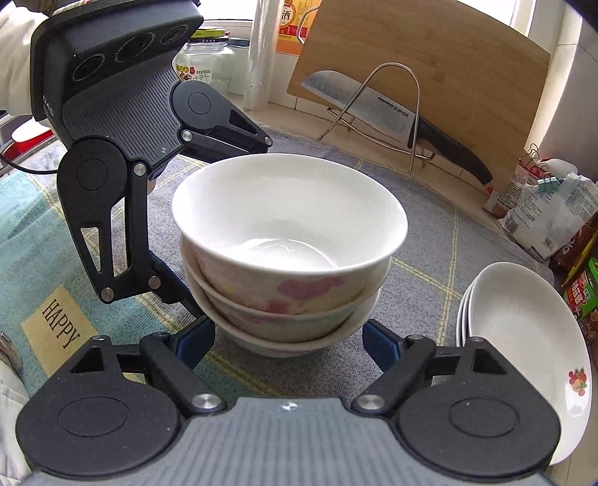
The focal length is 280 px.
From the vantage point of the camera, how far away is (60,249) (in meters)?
0.188

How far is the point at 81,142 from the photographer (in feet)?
0.352

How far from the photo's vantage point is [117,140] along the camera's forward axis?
0.123m

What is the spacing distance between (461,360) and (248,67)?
1.683 ft

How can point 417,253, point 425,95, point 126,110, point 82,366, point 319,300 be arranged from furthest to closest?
point 425,95
point 417,253
point 126,110
point 319,300
point 82,366

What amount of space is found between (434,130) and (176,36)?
316mm

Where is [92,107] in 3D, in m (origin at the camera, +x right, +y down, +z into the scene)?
(-0.108, -0.081, 0.107)

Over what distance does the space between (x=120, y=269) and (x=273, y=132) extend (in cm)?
29.4

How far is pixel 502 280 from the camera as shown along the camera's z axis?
0.193 metres

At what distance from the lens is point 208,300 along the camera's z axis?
0.402ft

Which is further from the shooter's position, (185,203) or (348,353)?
(348,353)

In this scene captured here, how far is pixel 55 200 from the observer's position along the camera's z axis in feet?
0.746

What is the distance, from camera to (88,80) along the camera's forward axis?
0.087 m

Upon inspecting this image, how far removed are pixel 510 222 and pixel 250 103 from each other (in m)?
0.476

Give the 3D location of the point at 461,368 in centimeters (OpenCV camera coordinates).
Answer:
(5.1, 3.4, 6.5)

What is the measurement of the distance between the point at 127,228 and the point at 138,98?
0.260 feet

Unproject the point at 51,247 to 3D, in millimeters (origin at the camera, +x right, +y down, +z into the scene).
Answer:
(-221, -7, 187)

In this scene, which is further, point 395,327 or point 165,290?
point 395,327

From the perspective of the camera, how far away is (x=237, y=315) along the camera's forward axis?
4.26 inches

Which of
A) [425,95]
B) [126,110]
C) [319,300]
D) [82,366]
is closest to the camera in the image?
[82,366]

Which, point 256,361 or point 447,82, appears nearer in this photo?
point 256,361

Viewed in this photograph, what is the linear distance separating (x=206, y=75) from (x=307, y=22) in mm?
207

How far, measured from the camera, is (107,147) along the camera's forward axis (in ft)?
0.392
